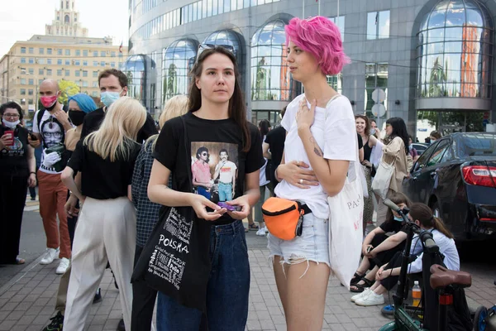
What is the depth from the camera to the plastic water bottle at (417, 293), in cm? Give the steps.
Edges: (416, 280), (416, 307)
True size across the line of sight ≈ 22.8 cm
Size in pixels = 307 - 280 = 27 px
Focal length ≈ 510 px
Depth = focal length * true size / size in pixels = 510 * 22.8 / 27 = 430.7 cm
